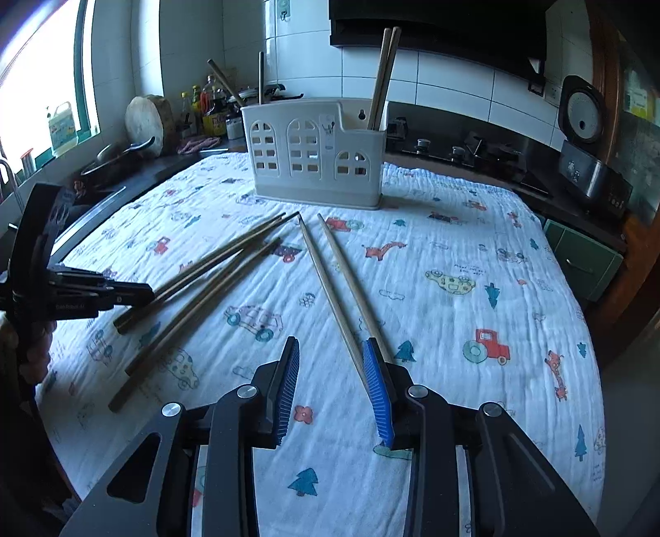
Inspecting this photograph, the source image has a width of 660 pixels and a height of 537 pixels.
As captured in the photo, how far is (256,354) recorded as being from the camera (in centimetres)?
17.2

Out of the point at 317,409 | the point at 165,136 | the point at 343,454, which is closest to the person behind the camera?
the point at 343,454

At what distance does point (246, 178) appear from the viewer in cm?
43.3

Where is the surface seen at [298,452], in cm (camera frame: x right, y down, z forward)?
(-1.8, 9.9, 12.3)

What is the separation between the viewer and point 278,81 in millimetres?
939

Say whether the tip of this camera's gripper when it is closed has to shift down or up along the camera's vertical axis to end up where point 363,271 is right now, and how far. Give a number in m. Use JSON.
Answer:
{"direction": "up", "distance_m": 0.045}

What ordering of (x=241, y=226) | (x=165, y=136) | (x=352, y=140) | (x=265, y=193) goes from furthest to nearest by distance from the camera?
(x=165, y=136)
(x=265, y=193)
(x=241, y=226)
(x=352, y=140)

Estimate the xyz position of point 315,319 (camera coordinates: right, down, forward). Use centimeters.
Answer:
(-1.1, 3.0, 19.5)

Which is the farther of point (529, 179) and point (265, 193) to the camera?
point (529, 179)

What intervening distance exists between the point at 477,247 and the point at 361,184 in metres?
0.16

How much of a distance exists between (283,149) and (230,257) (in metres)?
0.16

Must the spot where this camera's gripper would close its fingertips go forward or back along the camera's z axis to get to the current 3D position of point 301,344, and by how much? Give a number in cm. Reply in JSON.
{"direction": "forward", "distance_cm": 5.0}

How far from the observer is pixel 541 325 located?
0.585ft

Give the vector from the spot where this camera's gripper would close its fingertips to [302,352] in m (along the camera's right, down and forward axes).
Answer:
(-0.019, 0.014, 0.044)

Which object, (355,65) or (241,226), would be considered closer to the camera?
(241,226)

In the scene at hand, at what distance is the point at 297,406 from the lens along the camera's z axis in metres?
0.14

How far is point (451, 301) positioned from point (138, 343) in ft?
0.92

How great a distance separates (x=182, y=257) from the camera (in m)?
0.26

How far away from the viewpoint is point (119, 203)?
524mm

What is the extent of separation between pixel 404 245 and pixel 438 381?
0.15 m

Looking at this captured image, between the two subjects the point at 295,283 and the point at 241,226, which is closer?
the point at 295,283

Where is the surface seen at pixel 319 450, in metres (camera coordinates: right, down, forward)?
(-0.006, 0.098, 0.124)

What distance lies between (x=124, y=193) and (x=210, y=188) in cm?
43.0

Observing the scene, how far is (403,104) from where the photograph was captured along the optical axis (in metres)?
0.85

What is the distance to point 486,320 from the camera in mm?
188

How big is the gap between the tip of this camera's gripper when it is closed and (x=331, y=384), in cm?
4.0

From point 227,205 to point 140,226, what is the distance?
16.1 centimetres
